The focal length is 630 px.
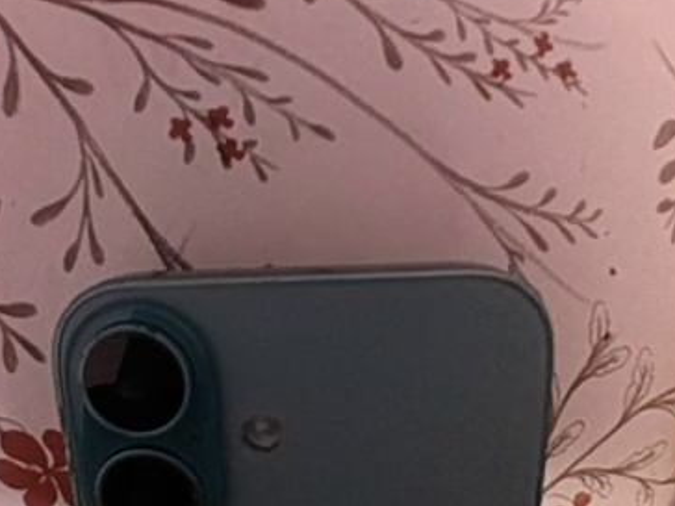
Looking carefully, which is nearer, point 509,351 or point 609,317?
point 509,351

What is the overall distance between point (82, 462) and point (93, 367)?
1.5 cm

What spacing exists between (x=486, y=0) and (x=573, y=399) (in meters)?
0.078

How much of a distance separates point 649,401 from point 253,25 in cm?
11.0

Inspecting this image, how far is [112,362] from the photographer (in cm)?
8.0

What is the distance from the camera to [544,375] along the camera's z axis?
0.278 ft

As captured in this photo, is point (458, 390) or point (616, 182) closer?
point (458, 390)

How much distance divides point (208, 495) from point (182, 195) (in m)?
0.047

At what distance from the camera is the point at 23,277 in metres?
0.097

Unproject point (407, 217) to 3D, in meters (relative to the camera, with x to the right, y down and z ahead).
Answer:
(0.012, -0.006, 0.107)

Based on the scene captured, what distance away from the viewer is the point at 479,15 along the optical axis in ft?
0.343

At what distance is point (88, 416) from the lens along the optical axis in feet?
0.264

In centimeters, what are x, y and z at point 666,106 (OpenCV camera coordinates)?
(6.7, -3.0, 11.4)

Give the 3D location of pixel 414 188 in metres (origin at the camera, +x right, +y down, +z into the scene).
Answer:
(0.013, -0.011, 0.107)

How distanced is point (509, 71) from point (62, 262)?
8.4 centimetres

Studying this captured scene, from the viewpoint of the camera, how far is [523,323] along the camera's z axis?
83mm

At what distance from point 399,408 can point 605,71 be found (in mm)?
75

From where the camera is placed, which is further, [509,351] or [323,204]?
[323,204]

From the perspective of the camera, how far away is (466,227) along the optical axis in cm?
11.0

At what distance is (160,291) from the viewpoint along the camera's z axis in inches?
3.18

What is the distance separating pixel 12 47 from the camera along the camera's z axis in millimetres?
91
